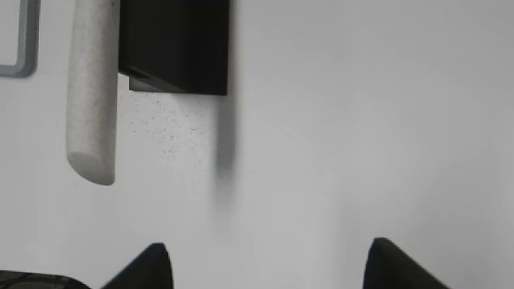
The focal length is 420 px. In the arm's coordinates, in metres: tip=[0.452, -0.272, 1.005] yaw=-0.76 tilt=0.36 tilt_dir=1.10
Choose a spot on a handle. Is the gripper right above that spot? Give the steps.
Handle: at (91, 109)
Where the gripper would land: (293, 196)
Gap right in the picture ~ -0.087 m
Gap up in the picture ~ 0.055 m
Picture right, in the arm's axes = (cos(yaw), sin(yaw)) = (cos(-0.76), sin(-0.76)) = (0.725, -0.689)
Picture up, in the arm's axes = (-sin(yaw), cos(yaw)) = (0.689, 0.725)
Move = gap right * picture right + gap up * picture up = -0.087 * (0.725, -0.689) + 0.055 * (0.689, 0.725) = (-0.025, 0.100) m
Target = tip + move = (0.452, -0.272) + (-0.025, 0.100) = (0.427, -0.172) m
Distance to move = sqrt((-0.025)**2 + 0.100**2) = 0.103 m
Lined up (within 0.02 m)? 0.103 >= 0.02, so no
